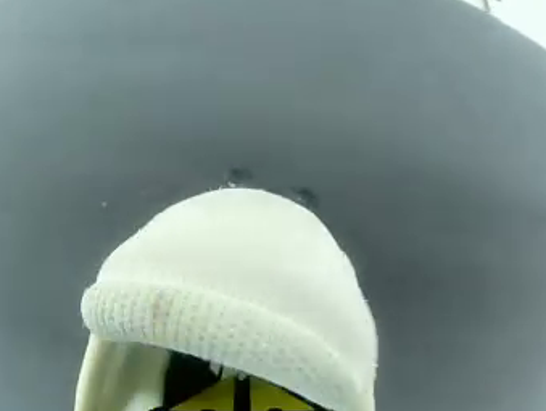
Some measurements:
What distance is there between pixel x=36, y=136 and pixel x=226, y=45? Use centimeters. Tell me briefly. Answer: Around 11.9 centimeters.
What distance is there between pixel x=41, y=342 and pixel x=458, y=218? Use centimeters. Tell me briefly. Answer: Around 23.2 centimeters.
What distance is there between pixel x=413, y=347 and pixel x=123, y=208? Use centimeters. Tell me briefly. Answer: Around 15.9 centimeters.
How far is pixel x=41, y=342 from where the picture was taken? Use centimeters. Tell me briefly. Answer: The depth is 14.0 centimeters.
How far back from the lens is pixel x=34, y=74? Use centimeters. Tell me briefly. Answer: The depth is 16.6 centimeters.
